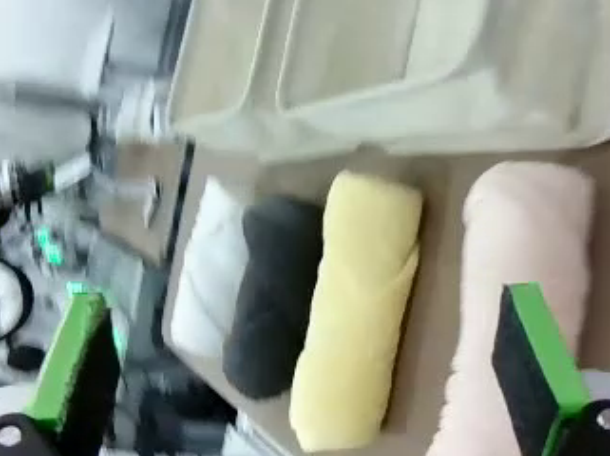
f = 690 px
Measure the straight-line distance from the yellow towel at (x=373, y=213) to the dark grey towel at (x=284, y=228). 158mm
